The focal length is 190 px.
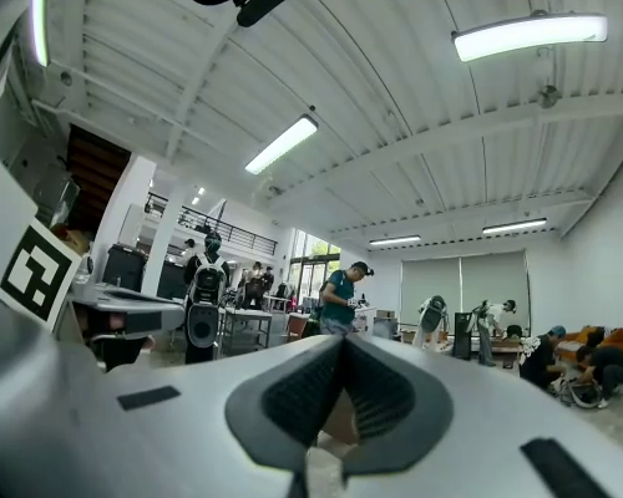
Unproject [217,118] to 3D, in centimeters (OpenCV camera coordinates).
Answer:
(-116.1, -149.9, 189.0)

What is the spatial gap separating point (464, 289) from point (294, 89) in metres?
5.338

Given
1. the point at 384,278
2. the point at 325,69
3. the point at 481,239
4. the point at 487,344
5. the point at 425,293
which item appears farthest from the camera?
the point at 384,278

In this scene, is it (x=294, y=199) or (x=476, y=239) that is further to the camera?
(x=476, y=239)

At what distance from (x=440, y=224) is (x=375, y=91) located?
2659 millimetres

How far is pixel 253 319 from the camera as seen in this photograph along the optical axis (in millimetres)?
3057

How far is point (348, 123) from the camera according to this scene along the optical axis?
1.721 m

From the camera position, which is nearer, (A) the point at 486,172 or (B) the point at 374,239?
(A) the point at 486,172

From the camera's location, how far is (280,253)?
6798 millimetres

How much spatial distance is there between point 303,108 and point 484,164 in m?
2.301

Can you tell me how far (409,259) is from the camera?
474.0cm

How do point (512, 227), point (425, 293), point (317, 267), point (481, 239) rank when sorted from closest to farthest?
point (512, 227)
point (481, 239)
point (425, 293)
point (317, 267)

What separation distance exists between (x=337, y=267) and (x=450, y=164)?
4419 millimetres

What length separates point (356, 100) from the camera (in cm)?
143.0

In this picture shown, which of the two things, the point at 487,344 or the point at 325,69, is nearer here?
the point at 325,69

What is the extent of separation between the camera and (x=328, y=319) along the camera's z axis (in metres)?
1.929

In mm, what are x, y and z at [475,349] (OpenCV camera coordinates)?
(3621, 2381, 3003)

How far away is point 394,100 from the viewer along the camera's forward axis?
4.353ft

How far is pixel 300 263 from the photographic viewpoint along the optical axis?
6.702m

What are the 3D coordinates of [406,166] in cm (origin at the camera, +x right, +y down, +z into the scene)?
(121.3, -109.2, 211.0)

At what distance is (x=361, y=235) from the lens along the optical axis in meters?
4.319

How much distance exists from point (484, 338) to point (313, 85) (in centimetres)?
474.9

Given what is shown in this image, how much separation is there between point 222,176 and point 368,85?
8.906ft
